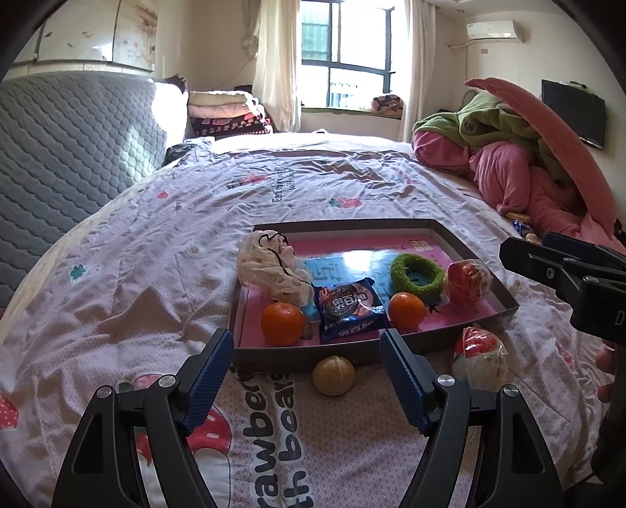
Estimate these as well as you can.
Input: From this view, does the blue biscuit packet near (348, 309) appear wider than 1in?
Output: Yes
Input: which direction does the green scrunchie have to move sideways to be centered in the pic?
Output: Left
